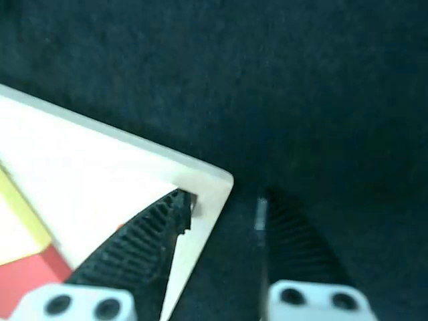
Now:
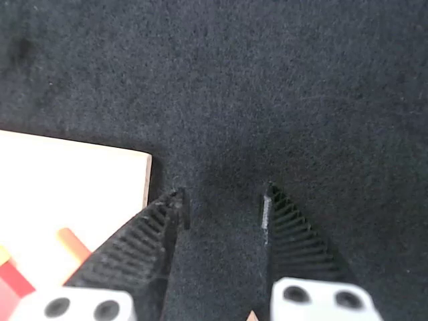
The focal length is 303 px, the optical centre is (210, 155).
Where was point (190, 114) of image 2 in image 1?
[217, 76]
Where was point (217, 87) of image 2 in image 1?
[250, 41]
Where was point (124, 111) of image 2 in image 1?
[138, 73]
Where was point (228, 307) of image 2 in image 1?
[255, 281]
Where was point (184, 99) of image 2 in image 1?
[210, 57]
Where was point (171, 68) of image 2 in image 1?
[193, 17]
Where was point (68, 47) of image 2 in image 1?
out of view
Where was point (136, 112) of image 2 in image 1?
[151, 73]
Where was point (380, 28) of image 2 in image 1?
out of view
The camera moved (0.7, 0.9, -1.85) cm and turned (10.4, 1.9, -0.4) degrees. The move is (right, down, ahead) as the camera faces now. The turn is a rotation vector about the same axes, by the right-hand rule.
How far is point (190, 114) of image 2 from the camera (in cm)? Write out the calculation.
Same point in image 1: (217, 76)
Lens distortion: small
Corrected for the turn = (217, 76) rotated by (-10.4, -1.9, 0.4) degrees = (207, 133)
Shift in y = 133 - 114 = 19 px
Pixels from centre = 133 - 155 = -22 px
Depth = (focal length · move down - pixels from centre · move ahead) / shift = (303 · 0.9 - (-22) · (-1.85)) / 19 = (272.7 - 40.7) / 19 = 232 / 19 = 12.2 cm
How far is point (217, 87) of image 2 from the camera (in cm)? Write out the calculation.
Same point in image 1: (250, 41)
Lens distortion: small
Corrected for the turn = (250, 41) rotated by (-10.4, -1.9, 0.4) degrees = (239, 101)
Shift in x = 239 - 217 = 22 px
Pixels from centre = 239 - 210 = 29 px
Depth = (focal length · move right - pixels from centre · move ahead) / shift = (303 · 0.7 - 29 · (-1.85)) / 22 = (212.1 - (-53.65)) / 22 = 265.75 / 22 = 12.1 cm
